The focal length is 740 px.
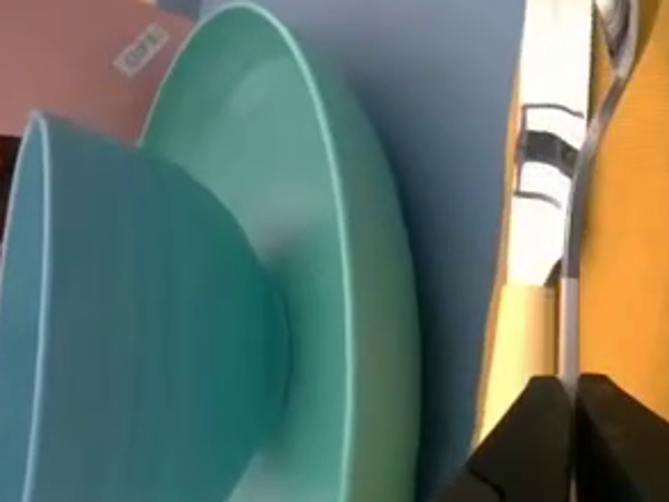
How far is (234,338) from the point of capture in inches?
9.32

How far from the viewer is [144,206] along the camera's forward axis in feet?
0.745

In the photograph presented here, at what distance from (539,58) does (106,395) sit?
0.143 metres

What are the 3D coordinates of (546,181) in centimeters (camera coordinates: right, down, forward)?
(3.4, -1.1, 11.6)

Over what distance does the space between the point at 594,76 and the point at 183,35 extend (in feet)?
0.964

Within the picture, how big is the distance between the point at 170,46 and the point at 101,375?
0.212 metres

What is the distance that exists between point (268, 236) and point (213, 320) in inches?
2.34

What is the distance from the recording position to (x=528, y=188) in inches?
4.62

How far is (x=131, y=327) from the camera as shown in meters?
0.211

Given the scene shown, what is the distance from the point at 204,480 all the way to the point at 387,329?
0.087 m

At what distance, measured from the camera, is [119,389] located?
0.678 ft

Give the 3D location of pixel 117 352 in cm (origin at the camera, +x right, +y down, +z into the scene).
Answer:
(-5.5, 2.7, 20.8)

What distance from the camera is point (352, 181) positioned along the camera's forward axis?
0.607 ft

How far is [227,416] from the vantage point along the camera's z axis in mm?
232

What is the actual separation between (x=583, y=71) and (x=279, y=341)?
16.2cm

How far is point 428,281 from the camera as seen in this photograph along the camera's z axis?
0.205 meters

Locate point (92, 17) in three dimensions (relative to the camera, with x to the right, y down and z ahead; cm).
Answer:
(-10.0, -10.0, 34.8)

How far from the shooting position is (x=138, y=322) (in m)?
0.213
